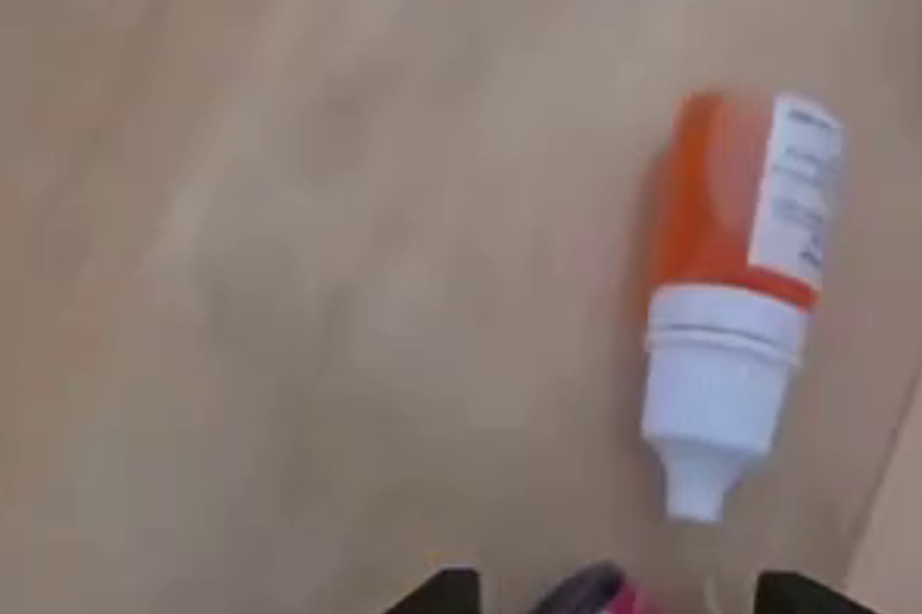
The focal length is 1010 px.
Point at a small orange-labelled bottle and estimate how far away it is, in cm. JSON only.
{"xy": [755, 154], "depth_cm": 11.0}
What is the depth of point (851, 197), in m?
0.130
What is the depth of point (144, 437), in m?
0.114
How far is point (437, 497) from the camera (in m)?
0.119
